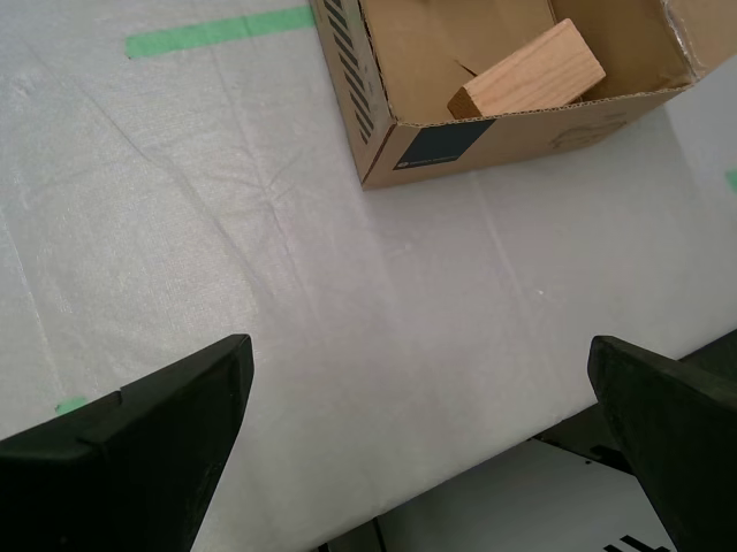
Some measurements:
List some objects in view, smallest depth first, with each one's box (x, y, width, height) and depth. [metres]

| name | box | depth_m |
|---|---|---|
| green tape strip | [126, 6, 188, 53] | 0.351 |
| wooden block | [448, 20, 158, 100] | 0.373 |
| cardboard box | [311, 0, 426, 189] | 0.381 |

